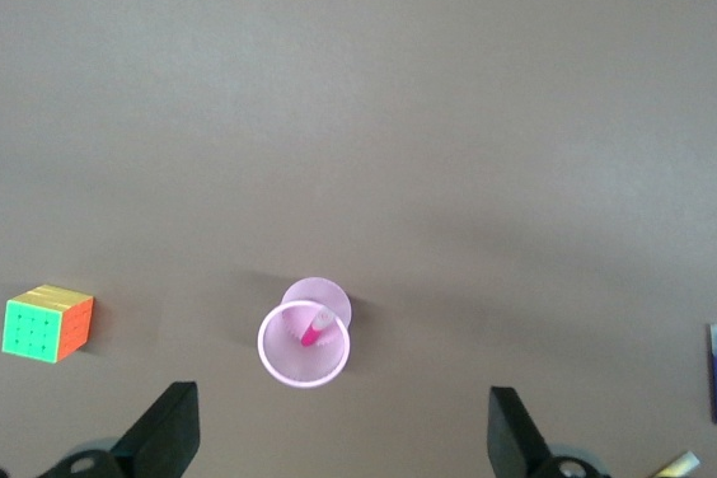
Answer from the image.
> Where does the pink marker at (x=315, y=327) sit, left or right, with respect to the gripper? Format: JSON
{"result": "left"}
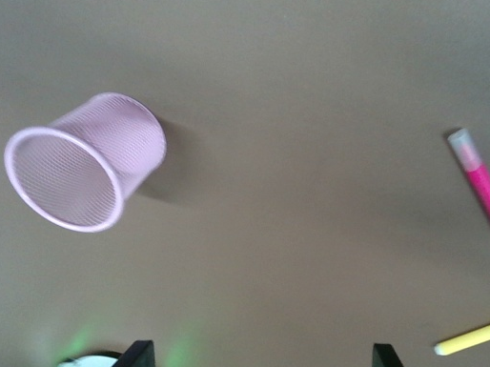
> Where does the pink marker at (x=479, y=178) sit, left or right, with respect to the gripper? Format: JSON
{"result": "right"}
